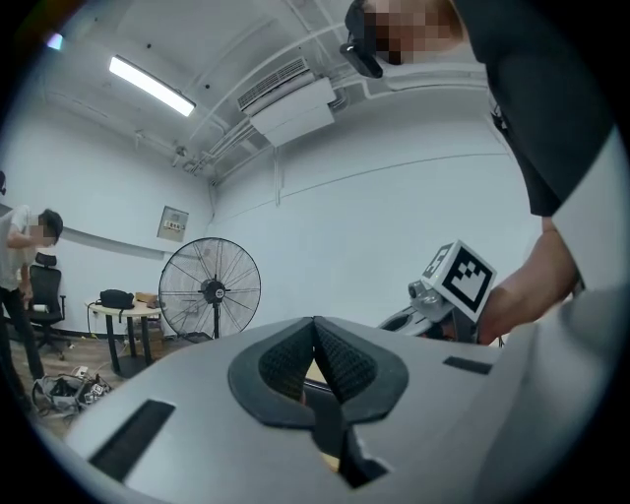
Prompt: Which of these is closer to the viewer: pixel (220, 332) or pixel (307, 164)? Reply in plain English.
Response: Between pixel (220, 332) and pixel (307, 164), the one more in the foreground is pixel (220, 332).

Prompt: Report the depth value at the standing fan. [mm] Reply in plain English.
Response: In camera coordinates, the standing fan has a depth of 948 mm.

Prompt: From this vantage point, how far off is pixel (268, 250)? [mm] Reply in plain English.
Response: Relative to the camera, pixel (268, 250) sits at a depth of 1758 mm.

